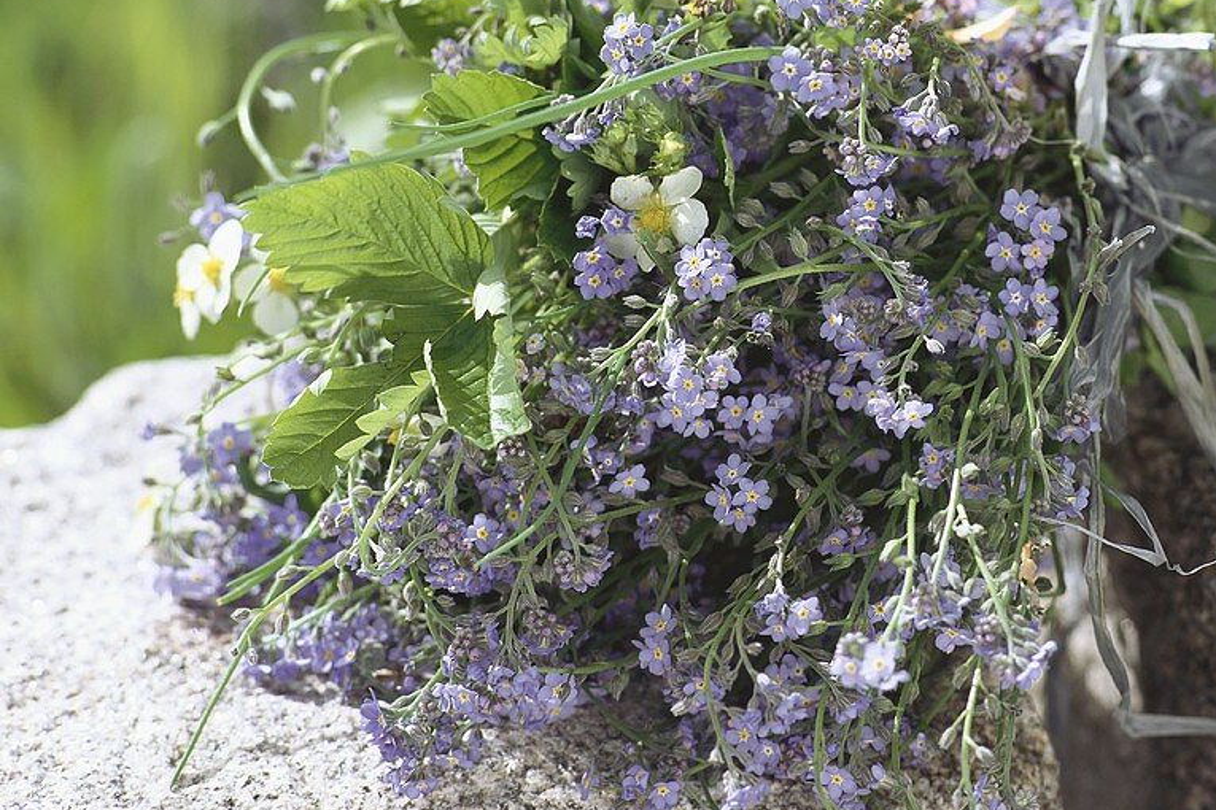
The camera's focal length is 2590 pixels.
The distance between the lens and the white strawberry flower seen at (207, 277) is 524 millimeters.
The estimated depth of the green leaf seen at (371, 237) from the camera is 473 millimeters.
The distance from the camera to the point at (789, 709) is 465 millimeters.
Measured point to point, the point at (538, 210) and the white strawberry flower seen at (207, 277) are 77 millimeters apart.
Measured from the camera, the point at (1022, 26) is 538 millimeters away.
